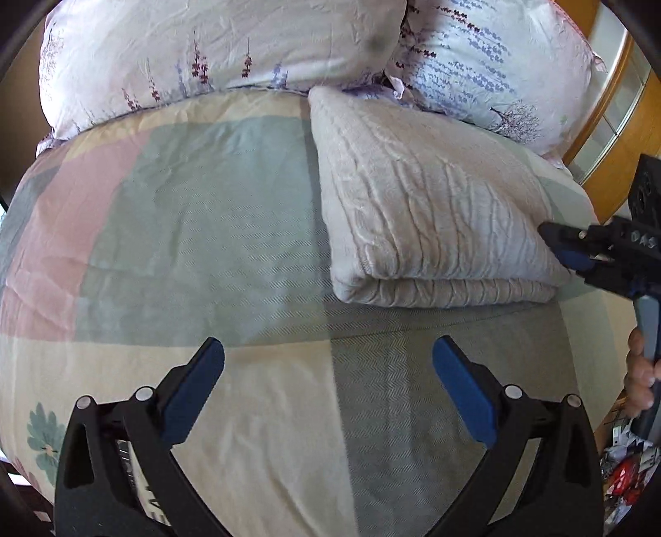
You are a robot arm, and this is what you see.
Question: is the camera less than 7 cm away from point column 315, row 474
Answer: no

Question: From the camera's viewpoint, is point column 321, row 71 closer in than the patchwork bedspread at column 198, row 215?
Answer: no

Question: If you measured straight from the cream knitted garment at column 430, row 207 to the patchwork bedspread at column 198, row 215 with a ruler, what would you get?
Answer: Going straight from the cream knitted garment at column 430, row 207 to the patchwork bedspread at column 198, row 215 covers 13.9 cm.

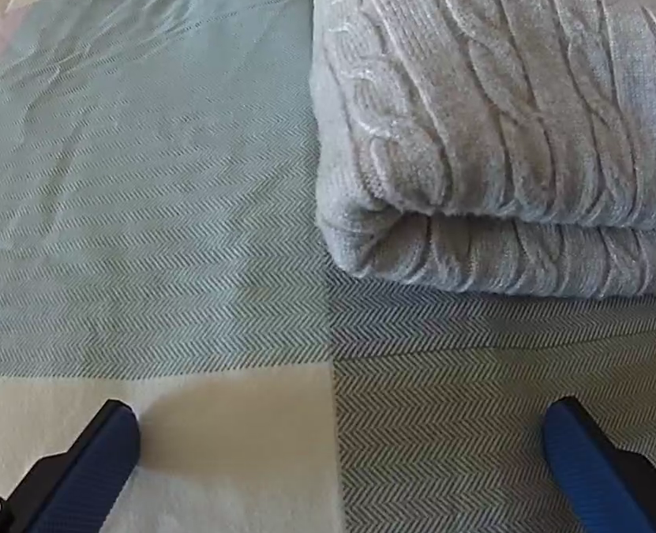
Question: is the camera less than 20 cm away from point column 522, row 109
Answer: yes

Question: If you measured straight from point column 303, row 448 to point column 480, row 267 with a ruler, what would you get?
Answer: Going straight from point column 303, row 448 to point column 480, row 267 covers 5.9 cm.

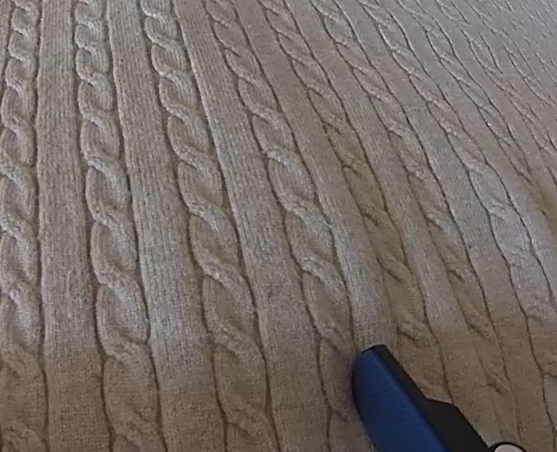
Question: is the camera less than 10 cm away from point column 318, row 59
Answer: no

Question: If you measured straight from point column 32, row 373 to point column 318, row 59 with a ruler, what would you get?
Answer: Going straight from point column 32, row 373 to point column 318, row 59 covers 13.8 cm.

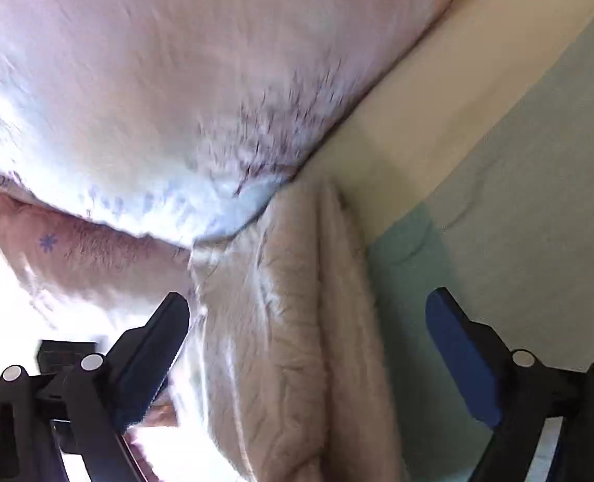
Question: is the camera less than 4.3 cm away from point column 549, row 88
Answer: no

Question: If you measured straight from the striped bedcover at column 569, row 127 to point column 85, row 434 with a ruler, what would you get?
Answer: Going straight from the striped bedcover at column 569, row 127 to point column 85, row 434 covers 18.2 cm.

